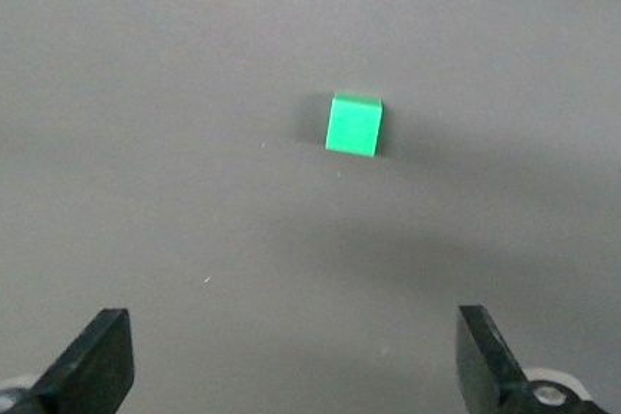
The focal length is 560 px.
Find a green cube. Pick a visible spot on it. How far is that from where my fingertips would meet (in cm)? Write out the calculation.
Where the fingertips would meet: at (295, 343), depth ≈ 16.4 cm
Green cube: at (352, 127), depth ≈ 39.7 cm
Ahead = object depth − fingertip depth = 39.7 − 16.4 = 23.3 cm
Right of the fingertips ≈ 2.6 cm
Down from the fingertips ≈ -6.6 cm
Straight-line distance = √(ahead² + right² + down²) = √(23.3² + 2.6² + (-6.6)²) = 24.4 cm
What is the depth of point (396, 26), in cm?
41.1
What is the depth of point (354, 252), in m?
0.45
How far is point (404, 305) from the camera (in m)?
0.46
